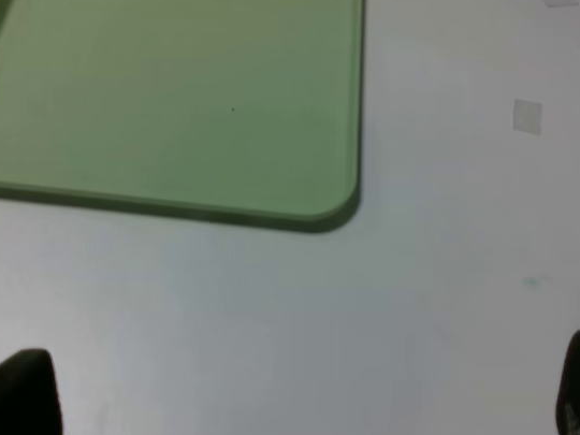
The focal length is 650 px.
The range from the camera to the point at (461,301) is 0.363 metres.
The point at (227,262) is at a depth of 0.373 metres.
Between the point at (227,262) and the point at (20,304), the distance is 0.113 metres.
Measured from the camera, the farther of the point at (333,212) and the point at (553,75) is the point at (553,75).
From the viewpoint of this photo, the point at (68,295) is 0.357 metres away.
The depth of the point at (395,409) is 0.330 metres.
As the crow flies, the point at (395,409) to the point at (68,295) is 0.185 metres.
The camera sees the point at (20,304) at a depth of 0.353 metres.
